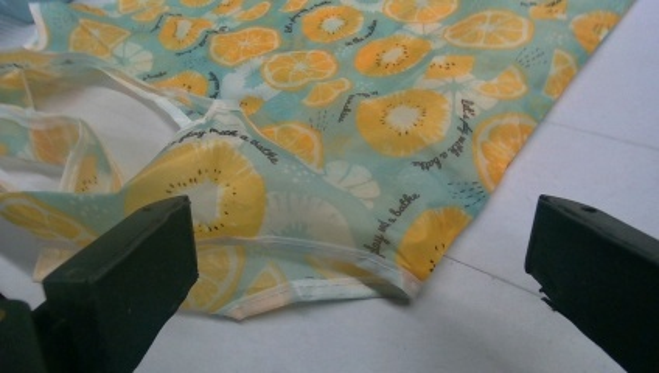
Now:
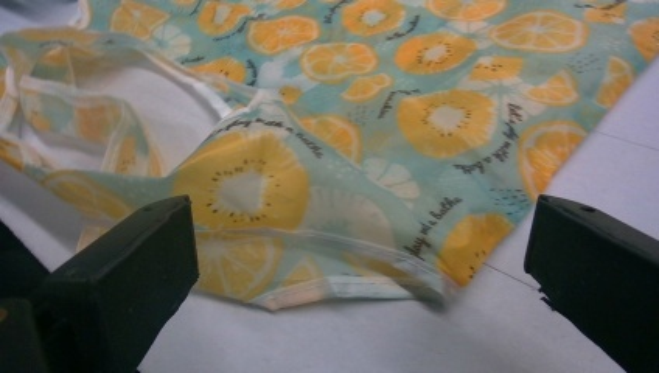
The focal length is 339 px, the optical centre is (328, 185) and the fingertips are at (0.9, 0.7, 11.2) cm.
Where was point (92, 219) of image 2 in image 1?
[48, 242]
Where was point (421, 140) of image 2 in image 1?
[380, 140]
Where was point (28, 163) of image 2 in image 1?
out of view
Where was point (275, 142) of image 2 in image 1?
[230, 150]
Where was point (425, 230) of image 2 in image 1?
[382, 227]
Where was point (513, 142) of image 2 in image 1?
[467, 136]
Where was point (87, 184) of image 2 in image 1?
[37, 205]
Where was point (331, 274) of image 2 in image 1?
[296, 278]
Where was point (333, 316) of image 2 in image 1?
[300, 320]
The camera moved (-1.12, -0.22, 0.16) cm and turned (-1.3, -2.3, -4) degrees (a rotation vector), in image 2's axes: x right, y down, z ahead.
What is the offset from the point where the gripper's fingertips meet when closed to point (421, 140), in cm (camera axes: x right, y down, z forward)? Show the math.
Match in image 1: (380, 140)
Lens distortion: small
With the camera's turn undone = (380, 140) rotated by (1.3, 2.3, 4) degrees = (398, 136)
Disparity in x = 398 - 421 = -23 px
Pixels from centre = 398 - 328 = 70 px
Depth = (focal length * move right - pixels from centre * move ahead) / disparity = (339 * (-1.12) - 70 * 0.16) / (-23) = (-379.68 - 11.2) / (-23) = -390.88 / (-23) = 17.0 cm
Right of the camera = (x - centre x) * depth / focal length = (421 - 328) * 17.0 / 339 = 4.7 cm
Down from the camera = (y - centre y) * depth / focal length = (140 - 185) * 17.0 / 339 = -2.3 cm
Offset = (right, down, depth) - fingertips = (4.7, -2.3, 17.0) - (0.9, 0.7, 11.2) = (3.8, -3.0, 5.8) cm
Is that point where the fingertips would close? no
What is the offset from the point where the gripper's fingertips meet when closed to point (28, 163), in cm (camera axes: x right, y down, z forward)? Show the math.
Match in image 1: out of view, so can't triangulate
Estimated depth ≈ 17.5 cm
Right of the camera ≈ -15.7 cm
Down from the camera ≈ -1.1 cm
Offset = (right, down, depth) - fingertips = (-15.7, -1.1, 17.5) - (0.9, 0.7, 11.2) = (-16.6, -1.8, 6.3) cm
Is that point where the fingertips would close? no
